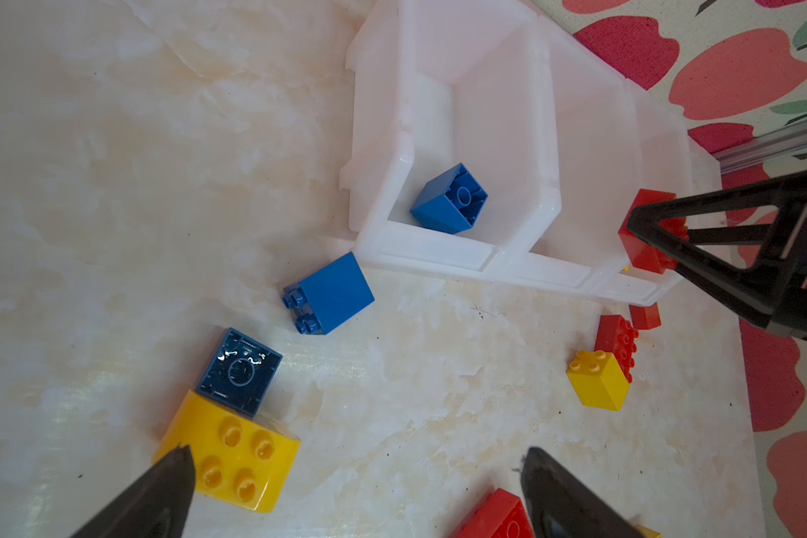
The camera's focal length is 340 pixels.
Of the right or left border of the picture, which does the dark blue lego near (240,370) sit nearer to? Format: JSON
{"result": "left"}
Would taping a card over the left half of the image leave the yellow lego near (244,456) mostly uncovered? Format: JSON
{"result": "no"}
Is a small leftward camera yaw a good way to centre the dark blue lego near (240,370)? Format: JSON
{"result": "yes"}
